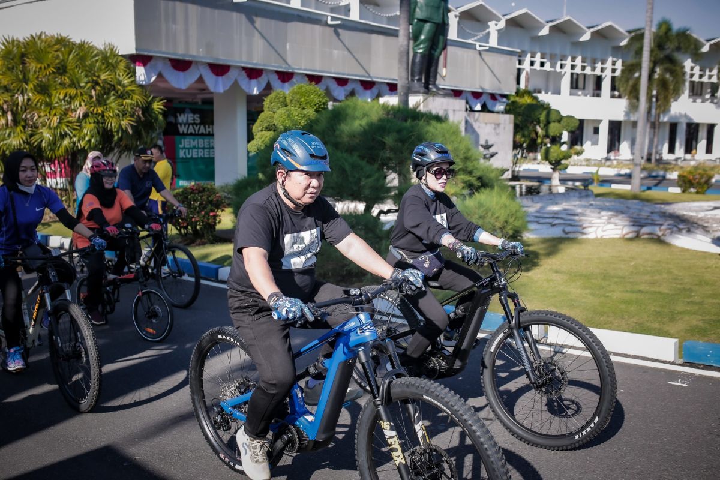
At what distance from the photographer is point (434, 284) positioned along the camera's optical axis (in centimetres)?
524

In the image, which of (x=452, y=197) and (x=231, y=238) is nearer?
(x=452, y=197)

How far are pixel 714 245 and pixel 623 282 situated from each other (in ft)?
11.9

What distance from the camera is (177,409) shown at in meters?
5.13

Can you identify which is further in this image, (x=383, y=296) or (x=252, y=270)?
(x=383, y=296)

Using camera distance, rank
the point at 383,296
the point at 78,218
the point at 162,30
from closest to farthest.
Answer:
the point at 383,296, the point at 78,218, the point at 162,30

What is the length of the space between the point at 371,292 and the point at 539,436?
5.99 feet

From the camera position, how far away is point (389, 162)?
31.1 feet

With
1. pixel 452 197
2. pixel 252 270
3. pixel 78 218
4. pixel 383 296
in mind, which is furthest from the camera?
pixel 452 197

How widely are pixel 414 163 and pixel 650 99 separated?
1834 inches

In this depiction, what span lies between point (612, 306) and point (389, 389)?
5410 millimetres

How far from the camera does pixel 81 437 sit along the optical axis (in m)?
4.65

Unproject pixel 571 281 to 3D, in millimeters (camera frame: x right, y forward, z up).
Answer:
(2871, 9117, -566)

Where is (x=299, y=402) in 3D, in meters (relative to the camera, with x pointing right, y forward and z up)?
(-0.33, 3.67, -0.89)

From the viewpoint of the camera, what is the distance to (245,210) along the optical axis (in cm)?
359

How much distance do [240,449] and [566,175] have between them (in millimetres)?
35239

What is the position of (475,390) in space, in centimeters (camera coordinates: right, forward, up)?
(93, 539, -121)

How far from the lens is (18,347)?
5.61 meters

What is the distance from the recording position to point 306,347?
3.65 metres

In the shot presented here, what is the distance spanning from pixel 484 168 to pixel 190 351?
537 centimetres

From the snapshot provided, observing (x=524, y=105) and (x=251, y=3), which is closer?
(x=251, y=3)

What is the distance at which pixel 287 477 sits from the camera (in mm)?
4059

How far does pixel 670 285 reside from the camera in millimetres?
8773
